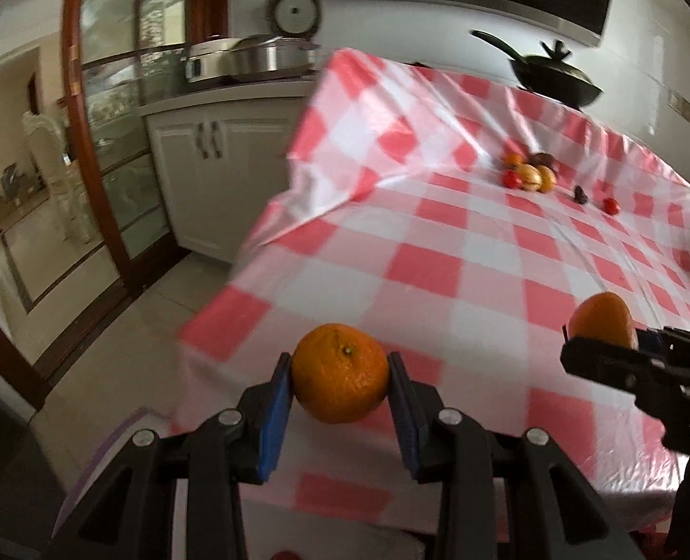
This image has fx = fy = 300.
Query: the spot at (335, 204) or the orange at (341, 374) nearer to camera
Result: The orange at (341, 374)
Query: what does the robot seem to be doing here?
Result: picking up and moving fruit
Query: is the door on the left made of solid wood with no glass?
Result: no, it has glass panes
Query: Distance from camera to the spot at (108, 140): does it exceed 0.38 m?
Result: Yes
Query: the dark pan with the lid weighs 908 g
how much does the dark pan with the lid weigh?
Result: 908 g
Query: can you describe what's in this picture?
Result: a gripper holds an orange citrus fruit in front of a red and white checked cloth in a kitchen, with more small fruit, a dark lidded pan and white cabinets behind it.
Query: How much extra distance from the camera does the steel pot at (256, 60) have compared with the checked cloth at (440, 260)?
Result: 0.571 m
